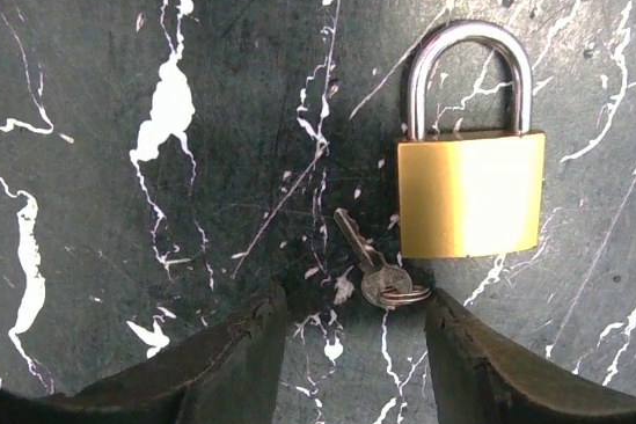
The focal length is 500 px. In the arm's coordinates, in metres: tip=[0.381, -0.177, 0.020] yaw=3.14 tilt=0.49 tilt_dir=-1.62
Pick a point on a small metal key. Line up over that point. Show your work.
Small metal key: pixel (389, 290)
Where the gripper would land: (353, 294)
Gap right in the picture ≈ 0.010 m
Gap up in the picture ≈ 0.002 m
Picture right, in the arm's axes = (cos(yaw), sin(yaw)) = (cos(3.14), sin(3.14)) = (-1.000, 0.002)
Picture up, in the arm's axes = (-sin(yaw), cos(yaw)) = (-0.002, -1.000)
Move = gap right × picture right + gap up × picture up = 0.010 × (-1.000, 0.002) + 0.002 × (-0.002, -1.000) = (-0.010, -0.002) m
Goal = tip + move = (0.381, -0.177) + (-0.010, -0.002) = (0.371, -0.179) m
Length of the move = √((-0.010)² + (-0.002)²) = 0.010 m
Lined up already (within 0.02 m)? 0.010 < 0.02, so yes
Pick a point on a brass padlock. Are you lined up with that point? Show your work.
Brass padlock: pixel (467, 172)
Where the gripper would land: (353, 294)
Gap right in the picture ≈ 0.028 m
Gap up in the picture ≈ 0.041 m
Picture right, in the arm's axes = (cos(yaw), sin(yaw)) = (cos(3.14), sin(3.14)) = (-1.000, 0.002)
Picture up, in the arm's axes = (-sin(yaw), cos(yaw)) = (-0.002, -1.000)
Move = gap right × picture right + gap up × picture up = 0.028 × (-1.000, 0.002) + 0.041 × (-0.002, -1.000) = (-0.028, -0.041) m
Goal = tip + move = (0.381, -0.177) + (-0.028, -0.041) = (0.353, -0.218) m
Length of the move = √((-0.028)² + (-0.041)²) = 0.050 m
Lined up (within 0.02 m)? 0.050 ≥ 0.02, so no
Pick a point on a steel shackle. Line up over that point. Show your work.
Steel shackle: pixel (484, 33)
Where the gripper would land: (353, 294)
Gap right in the picture ≈ 0.031 m
Gap up in the picture ≈ 0.073 m
Picture right, in the arm's axes = (cos(yaw), sin(yaw)) = (cos(3.14), sin(3.14)) = (-1.000, 0.002)
Picture up, in the arm's axes = (-sin(yaw), cos(yaw)) = (-0.002, -1.000)
Move = gap right × picture right + gap up × picture up = 0.031 × (-1.000, 0.002) + 0.073 × (-0.002, -1.000) = (-0.031, -0.073) m
Goal = tip + move = (0.381, -0.177) + (-0.031, -0.073) = (0.350, -0.250) m
Length of the move = √((-0.031)² + (-0.073)²) = 0.079 m
Lined up already (within 0.02 m)? 0.079 ≥ 0.02, so no
